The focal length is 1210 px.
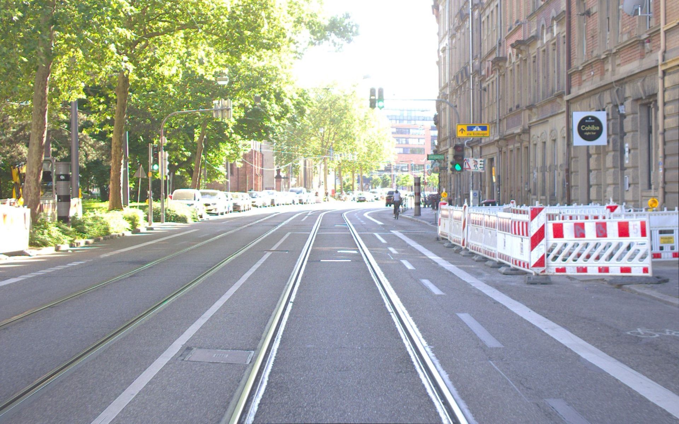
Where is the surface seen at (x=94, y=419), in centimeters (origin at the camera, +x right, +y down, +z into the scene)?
(-159, 138, 796)

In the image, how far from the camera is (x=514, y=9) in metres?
52.9

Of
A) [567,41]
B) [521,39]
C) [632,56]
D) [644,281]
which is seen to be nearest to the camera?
[644,281]

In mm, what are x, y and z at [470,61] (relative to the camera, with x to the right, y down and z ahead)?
(7818, -8541, 71323)

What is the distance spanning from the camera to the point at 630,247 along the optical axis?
22.1 metres

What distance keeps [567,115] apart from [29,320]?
1132 inches

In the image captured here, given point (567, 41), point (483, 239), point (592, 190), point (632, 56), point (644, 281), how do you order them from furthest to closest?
point (567, 41) > point (592, 190) > point (632, 56) > point (483, 239) > point (644, 281)

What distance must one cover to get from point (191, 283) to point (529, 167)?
1248 inches

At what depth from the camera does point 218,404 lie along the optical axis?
8.68 metres

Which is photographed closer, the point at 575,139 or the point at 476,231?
the point at 476,231

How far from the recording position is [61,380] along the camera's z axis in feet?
30.6

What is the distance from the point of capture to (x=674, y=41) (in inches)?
1060

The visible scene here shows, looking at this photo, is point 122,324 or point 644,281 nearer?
point 122,324

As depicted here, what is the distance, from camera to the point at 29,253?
27778mm

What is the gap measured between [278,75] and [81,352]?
181 ft

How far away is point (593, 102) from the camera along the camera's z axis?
117ft

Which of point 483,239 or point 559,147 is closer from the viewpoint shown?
point 483,239

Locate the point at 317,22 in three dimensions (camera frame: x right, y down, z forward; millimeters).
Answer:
(-666, -6282, 41373)

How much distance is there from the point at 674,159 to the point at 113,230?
1829 centimetres

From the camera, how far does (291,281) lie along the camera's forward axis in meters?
19.5

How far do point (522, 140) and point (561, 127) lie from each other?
908 cm

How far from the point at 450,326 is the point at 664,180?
17.0 metres

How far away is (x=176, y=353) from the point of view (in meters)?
11.1
